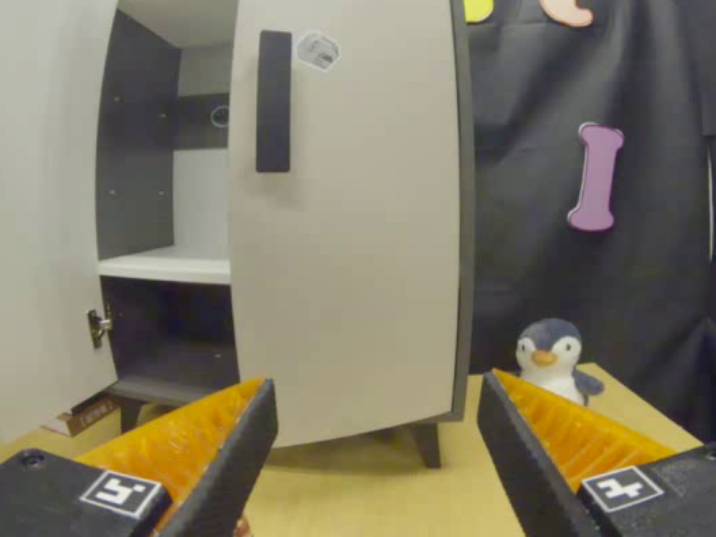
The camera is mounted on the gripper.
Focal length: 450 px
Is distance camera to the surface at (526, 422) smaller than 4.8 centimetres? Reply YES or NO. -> NO
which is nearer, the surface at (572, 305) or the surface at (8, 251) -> the surface at (8, 251)
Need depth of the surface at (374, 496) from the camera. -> 54.5 centimetres
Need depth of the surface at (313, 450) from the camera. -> 66.4 centimetres
